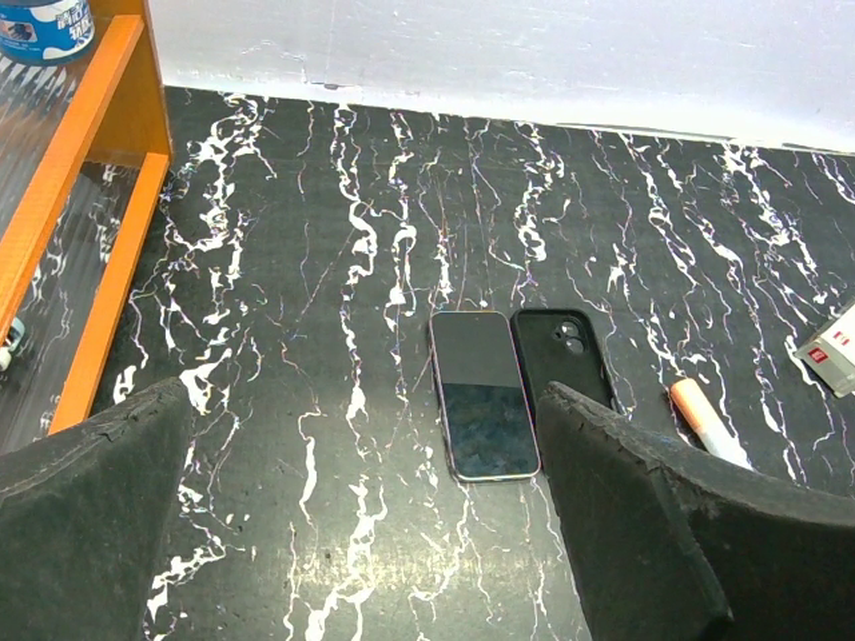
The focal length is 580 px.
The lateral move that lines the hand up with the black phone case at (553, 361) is 16.0 cm to the right.
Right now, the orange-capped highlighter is 43.3 cm from the gripper tips.
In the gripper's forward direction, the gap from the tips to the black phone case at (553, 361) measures 21.4 cm.
